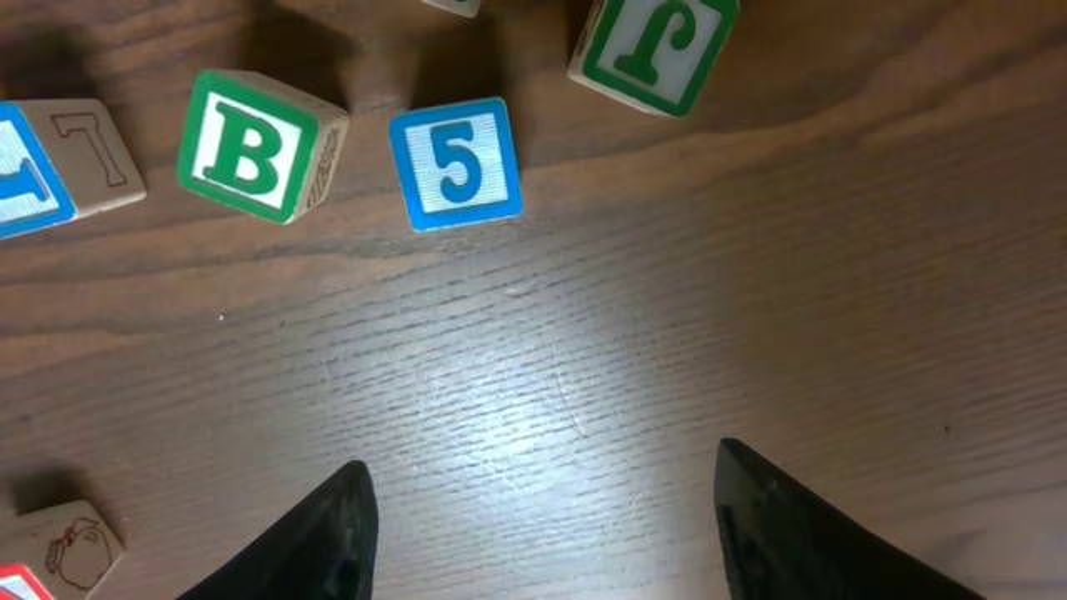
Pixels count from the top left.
Is the blue-topped block at (454, 144)'s width under 70 millimetres? Yes or no?
Answer:
Yes.
